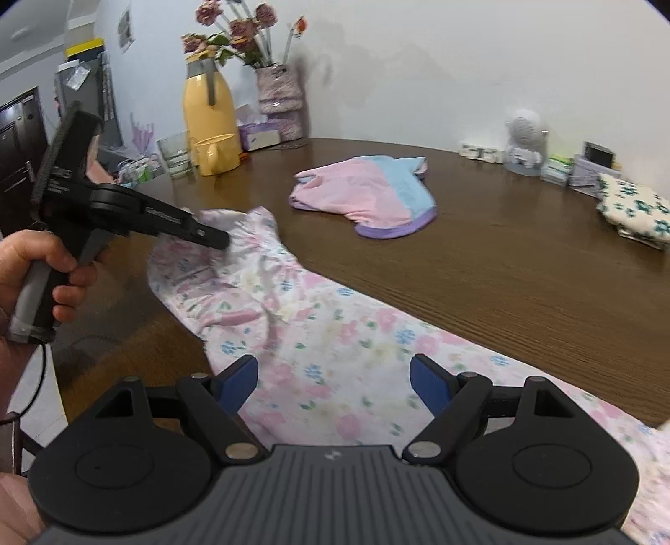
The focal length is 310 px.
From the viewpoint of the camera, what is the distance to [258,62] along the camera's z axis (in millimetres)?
720

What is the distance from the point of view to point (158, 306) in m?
0.27

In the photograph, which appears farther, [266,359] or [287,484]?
[266,359]

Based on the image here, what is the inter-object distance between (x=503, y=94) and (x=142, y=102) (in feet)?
7.38

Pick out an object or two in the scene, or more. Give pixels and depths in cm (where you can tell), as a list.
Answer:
- dark wooden bench [503, 268]: 26.9 cm
- folded flowered cloth [632, 210]
- yellow jug [210, 122]: 66.3 cm
- floral garment [335, 348]: 19.7 cm

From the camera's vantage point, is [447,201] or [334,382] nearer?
[334,382]

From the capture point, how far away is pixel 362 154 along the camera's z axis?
0.64 metres

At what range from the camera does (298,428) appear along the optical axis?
15.8 centimetres

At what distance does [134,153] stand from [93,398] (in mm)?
2485

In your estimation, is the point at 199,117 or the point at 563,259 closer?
the point at 563,259

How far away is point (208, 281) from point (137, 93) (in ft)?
7.71

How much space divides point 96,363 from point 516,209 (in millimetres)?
519

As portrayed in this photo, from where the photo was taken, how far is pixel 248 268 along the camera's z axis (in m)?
0.26

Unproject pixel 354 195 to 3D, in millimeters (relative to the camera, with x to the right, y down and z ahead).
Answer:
(23, -113, 392)

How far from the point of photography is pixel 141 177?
164.2 cm

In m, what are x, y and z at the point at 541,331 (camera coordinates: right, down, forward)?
(0.158, 0.037, 0.202)

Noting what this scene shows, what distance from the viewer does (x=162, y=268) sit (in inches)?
10.29

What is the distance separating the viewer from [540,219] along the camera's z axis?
350 mm
